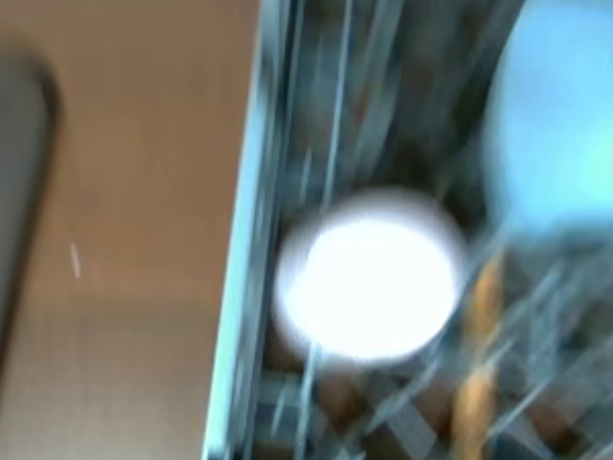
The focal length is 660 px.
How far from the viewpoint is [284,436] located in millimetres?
355

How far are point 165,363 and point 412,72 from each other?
0.704 feet

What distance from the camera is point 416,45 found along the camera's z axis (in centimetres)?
39.1

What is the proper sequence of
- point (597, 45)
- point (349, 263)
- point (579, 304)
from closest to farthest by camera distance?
point (349, 263), point (597, 45), point (579, 304)

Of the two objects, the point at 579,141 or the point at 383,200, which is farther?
the point at 579,141

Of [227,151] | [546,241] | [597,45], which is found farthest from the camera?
[227,151]

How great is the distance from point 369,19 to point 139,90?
0.141m

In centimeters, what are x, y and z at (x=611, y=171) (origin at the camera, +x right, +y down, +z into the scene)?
(11.7, -2.2, 29.1)

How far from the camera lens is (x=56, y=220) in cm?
38.5

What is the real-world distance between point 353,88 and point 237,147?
74 mm

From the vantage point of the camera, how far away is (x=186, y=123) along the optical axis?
399 mm

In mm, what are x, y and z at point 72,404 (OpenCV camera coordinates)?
(-136, 102, 366)

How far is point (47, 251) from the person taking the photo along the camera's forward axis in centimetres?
38.2

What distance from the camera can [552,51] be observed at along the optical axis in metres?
0.287

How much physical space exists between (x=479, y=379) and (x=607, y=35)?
16.3 cm

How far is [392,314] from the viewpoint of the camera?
0.254 meters

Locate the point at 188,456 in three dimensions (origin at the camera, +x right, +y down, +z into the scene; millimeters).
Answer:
(-66, 128, 363)

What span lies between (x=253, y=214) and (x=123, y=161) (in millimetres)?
143

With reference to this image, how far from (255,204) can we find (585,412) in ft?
0.678

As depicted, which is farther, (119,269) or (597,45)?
(119,269)

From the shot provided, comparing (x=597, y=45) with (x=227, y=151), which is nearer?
(x=597, y=45)

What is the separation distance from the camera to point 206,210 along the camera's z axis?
0.390 m

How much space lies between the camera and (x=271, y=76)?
12.19 inches
